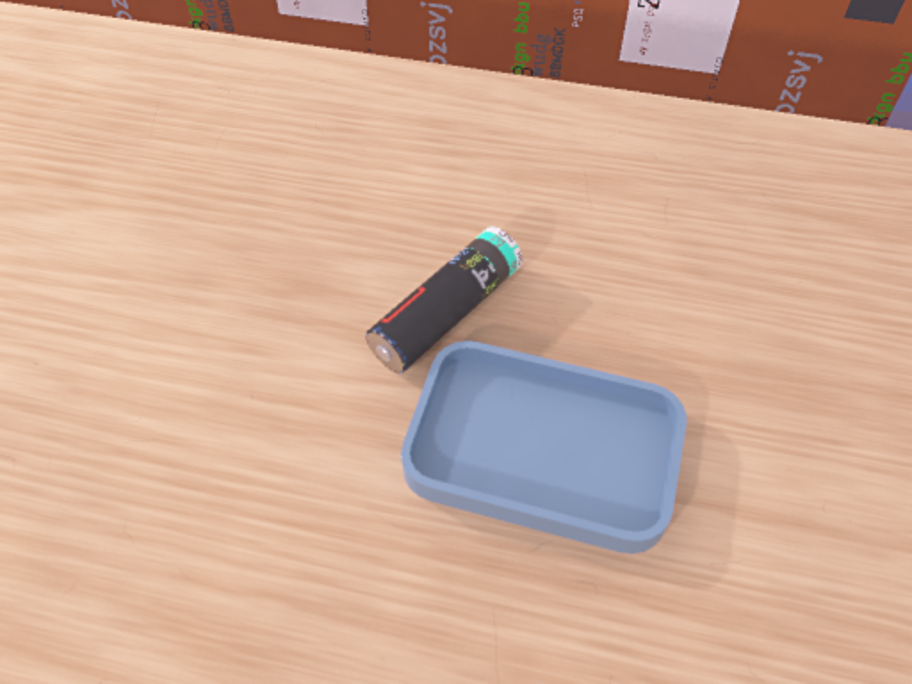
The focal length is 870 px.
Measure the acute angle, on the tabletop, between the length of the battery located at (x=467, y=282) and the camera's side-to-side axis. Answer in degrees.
48
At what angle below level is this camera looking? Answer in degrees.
55
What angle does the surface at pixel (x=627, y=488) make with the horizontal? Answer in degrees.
0
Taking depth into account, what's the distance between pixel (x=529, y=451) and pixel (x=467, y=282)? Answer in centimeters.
7
